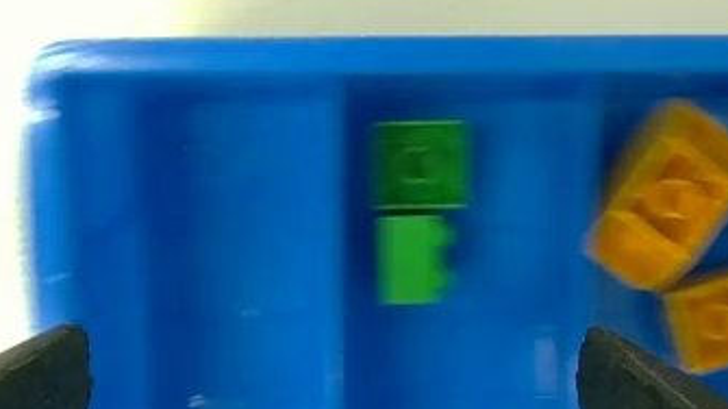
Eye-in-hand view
How broad is the small green brick @ 418,157? Tell me briefly.
Answer:
Width-wise, the small green brick @ 418,157 comes in at 33 millimeters.
Tell me how far it is between the yellow brick @ 718,312 and the small green brick @ 418,157. Tell me briefly.
Answer:
distance from the yellow brick @ 718,312 to the small green brick @ 418,157 is roughly 127 millimeters
what is distance of the yellow brick @ 718,312 to the camera
Tell me briefly.
Answer:
The yellow brick @ 718,312 appears at a camera distance of 318 millimeters.
